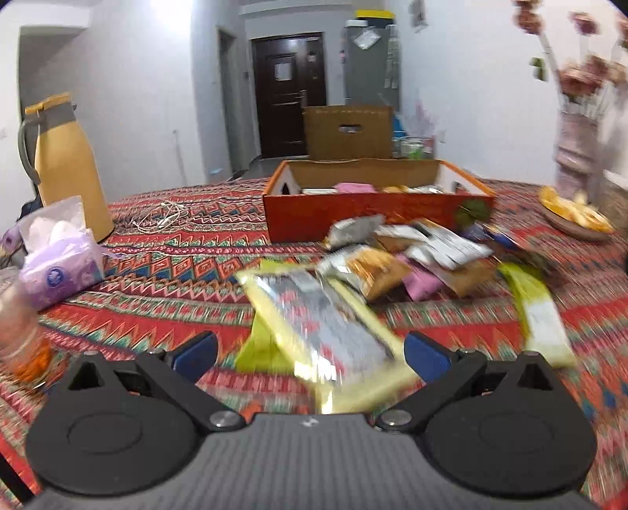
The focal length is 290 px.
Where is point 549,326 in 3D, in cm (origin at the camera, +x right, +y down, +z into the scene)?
(21.1, 5.8, 19.4)

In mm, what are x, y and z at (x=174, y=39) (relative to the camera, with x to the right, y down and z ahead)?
(-1289, -2077, 1918)

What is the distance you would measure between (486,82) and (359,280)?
1.39 meters

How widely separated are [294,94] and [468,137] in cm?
357.5

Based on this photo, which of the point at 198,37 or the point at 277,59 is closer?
the point at 198,37

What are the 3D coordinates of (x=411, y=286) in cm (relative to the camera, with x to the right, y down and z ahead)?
(9.7, 2.4, 27.6)

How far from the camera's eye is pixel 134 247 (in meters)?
0.43

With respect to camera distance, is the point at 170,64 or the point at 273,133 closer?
the point at 170,64

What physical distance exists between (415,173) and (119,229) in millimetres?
608

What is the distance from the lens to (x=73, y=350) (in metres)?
0.22

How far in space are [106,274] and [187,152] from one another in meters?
2.58

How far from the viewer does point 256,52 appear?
146.53 inches

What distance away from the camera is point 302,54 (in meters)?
3.75

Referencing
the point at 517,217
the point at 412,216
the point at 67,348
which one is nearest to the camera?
the point at 67,348

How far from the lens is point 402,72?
234.2 centimetres

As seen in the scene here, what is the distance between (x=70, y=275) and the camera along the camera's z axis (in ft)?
0.97

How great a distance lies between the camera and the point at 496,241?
0.29 meters

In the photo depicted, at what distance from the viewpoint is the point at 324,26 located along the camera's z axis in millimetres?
3451

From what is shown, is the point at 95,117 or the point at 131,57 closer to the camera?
the point at 131,57

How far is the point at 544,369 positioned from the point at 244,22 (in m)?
5.16

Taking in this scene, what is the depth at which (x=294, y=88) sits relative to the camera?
4.05m

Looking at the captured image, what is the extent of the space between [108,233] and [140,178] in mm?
2715

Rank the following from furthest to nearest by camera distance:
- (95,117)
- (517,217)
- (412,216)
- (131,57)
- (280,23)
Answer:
(280,23), (95,117), (131,57), (517,217), (412,216)
